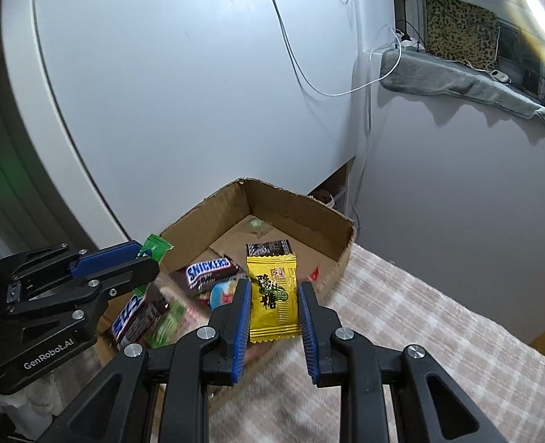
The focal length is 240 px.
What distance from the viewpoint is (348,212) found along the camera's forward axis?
0.829 meters

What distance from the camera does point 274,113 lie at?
14.89 inches

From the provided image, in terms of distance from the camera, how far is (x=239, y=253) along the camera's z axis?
0.285m

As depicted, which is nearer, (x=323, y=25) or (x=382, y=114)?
(x=323, y=25)

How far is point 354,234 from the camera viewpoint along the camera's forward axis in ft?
0.684

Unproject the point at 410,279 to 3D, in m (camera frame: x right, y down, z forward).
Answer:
(0.154, 0.063, 0.231)

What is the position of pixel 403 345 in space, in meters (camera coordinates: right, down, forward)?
(0.125, 0.117, 0.181)

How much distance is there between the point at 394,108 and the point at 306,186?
31.1cm

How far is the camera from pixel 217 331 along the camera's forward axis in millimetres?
76

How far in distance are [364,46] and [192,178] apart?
529 mm

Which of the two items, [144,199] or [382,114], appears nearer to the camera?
[144,199]

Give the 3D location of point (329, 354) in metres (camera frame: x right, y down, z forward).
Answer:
(0.019, 0.044, 0.069)

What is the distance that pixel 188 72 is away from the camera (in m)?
0.242

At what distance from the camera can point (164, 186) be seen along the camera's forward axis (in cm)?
29.2

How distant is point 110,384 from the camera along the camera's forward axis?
1.81 inches

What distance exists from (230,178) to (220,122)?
0.094 metres

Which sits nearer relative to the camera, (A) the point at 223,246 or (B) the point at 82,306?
(B) the point at 82,306

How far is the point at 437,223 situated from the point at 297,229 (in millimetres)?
530

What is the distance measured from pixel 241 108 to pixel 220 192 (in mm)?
140

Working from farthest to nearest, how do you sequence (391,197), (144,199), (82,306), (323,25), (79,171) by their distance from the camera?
(391,197) > (323,25) > (144,199) > (79,171) > (82,306)

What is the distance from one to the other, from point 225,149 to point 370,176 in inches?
19.88

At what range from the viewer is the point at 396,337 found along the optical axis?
0.189 meters

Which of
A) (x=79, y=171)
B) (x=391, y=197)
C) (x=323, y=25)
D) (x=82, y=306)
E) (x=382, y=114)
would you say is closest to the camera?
(x=82, y=306)
